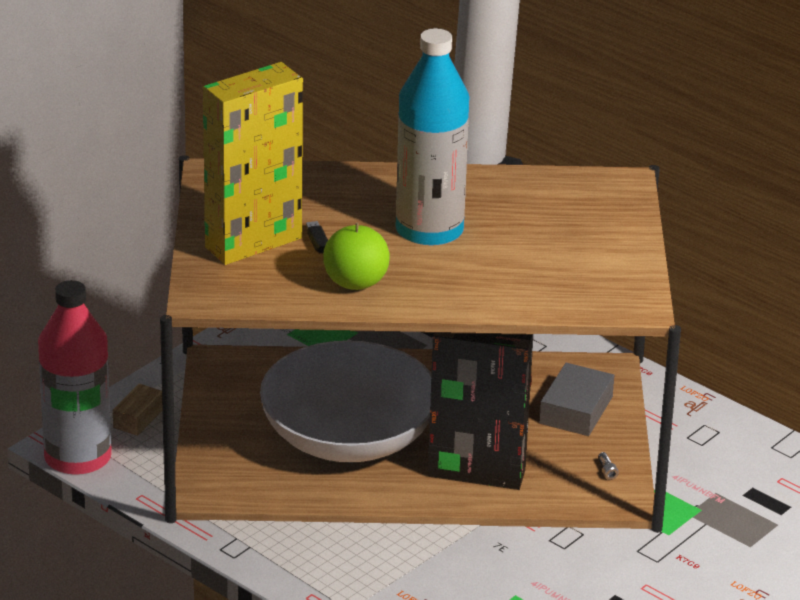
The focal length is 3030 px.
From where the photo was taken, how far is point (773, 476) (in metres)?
3.119

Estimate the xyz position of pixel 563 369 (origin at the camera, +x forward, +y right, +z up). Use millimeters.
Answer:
(3199, 173, -73)

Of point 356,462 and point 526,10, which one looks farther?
point 526,10

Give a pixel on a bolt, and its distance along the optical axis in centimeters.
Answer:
(608, 466), 308.5 centimeters

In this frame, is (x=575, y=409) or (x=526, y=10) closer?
(x=575, y=409)

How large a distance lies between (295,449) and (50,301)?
1.939ft

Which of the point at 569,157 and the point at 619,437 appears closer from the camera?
the point at 619,437

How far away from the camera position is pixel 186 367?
3237mm

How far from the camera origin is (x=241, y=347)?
10.728 feet

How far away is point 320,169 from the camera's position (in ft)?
10.262

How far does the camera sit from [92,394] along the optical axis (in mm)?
3044

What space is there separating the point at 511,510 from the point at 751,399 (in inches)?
70.94

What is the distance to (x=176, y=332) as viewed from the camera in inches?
150.44

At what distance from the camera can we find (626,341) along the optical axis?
4916 mm

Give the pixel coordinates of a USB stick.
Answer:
(317, 236)

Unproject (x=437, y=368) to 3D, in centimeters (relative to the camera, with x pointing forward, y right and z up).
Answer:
(301.0, 3.7, -6.8)

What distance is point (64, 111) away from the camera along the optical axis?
3487 mm

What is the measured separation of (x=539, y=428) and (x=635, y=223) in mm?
253

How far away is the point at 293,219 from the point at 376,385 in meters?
0.266
